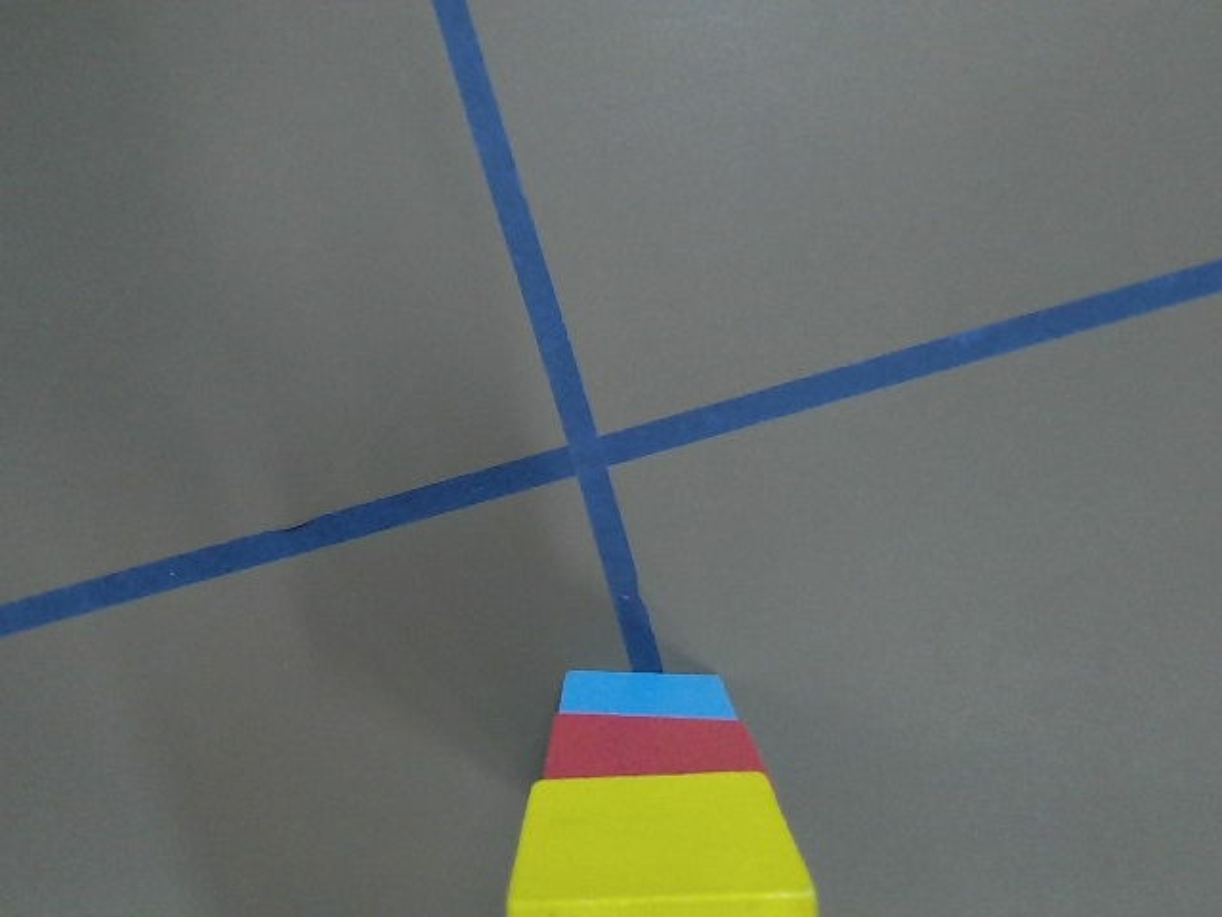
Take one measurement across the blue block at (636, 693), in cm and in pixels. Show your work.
Physical span ≈ 4.9 cm
Opposite edges: (562, 691), (728, 697)
Apparent span = sqrt((728 - 562)^2 + (697 - 691)^2) = 166 px
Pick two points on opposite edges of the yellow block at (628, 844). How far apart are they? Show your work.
Physical span ≈ 5.4 cm
Opposite edges: (520, 844), (795, 844)
Apparent span = 795 - 520 = 275 px
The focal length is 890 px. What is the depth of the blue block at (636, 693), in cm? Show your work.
Depth = focal length * physical span / apparent span = 890 * 4.9 / 166 = 26.3 cm
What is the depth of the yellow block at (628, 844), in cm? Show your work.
Depth = focal length * physical span / apparent span = 890 * 5.4 / 275 = 17.5 cm
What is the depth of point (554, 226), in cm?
27.6
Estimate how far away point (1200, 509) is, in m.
0.285
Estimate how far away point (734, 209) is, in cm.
27.7
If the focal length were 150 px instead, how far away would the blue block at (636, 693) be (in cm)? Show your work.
Depth = focal length * physical span / apparent span = 150 * 4.9 / 166 = 4.4 cm
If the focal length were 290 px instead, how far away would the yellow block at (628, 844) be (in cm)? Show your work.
Depth = focal length * physical span / apparent span = 290 * 5.4 / 275 = 5.7 cm
